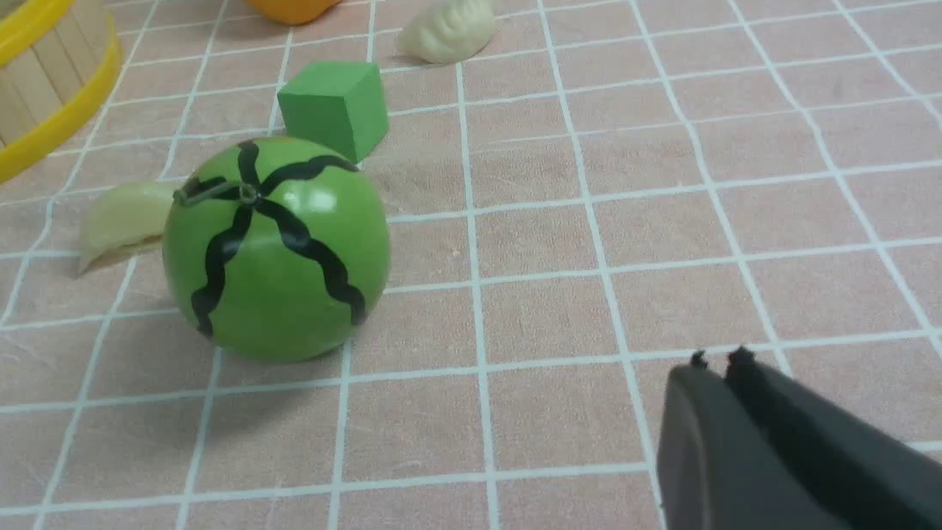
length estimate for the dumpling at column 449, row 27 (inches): 2
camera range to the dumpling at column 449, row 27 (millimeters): 401
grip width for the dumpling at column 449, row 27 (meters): 0.03
